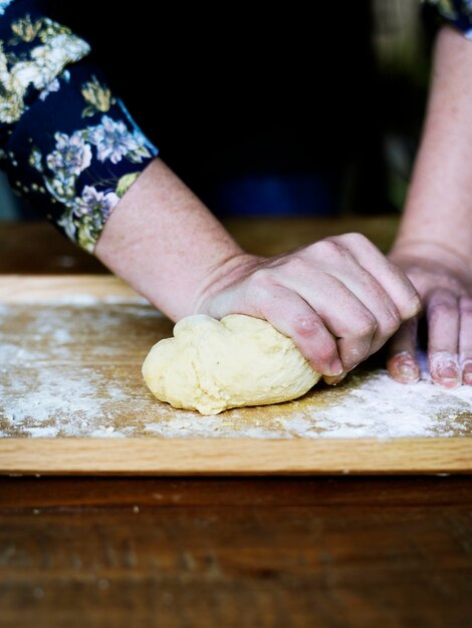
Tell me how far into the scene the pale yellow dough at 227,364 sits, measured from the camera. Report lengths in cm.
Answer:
~72.7 cm.
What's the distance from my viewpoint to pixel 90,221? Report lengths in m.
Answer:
~0.802 m.
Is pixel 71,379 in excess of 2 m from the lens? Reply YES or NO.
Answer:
NO.
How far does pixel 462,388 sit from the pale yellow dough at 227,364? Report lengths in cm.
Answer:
~18.1 cm.
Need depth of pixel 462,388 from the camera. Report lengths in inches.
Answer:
~30.3 in.
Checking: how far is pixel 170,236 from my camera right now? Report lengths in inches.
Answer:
~30.9 in.
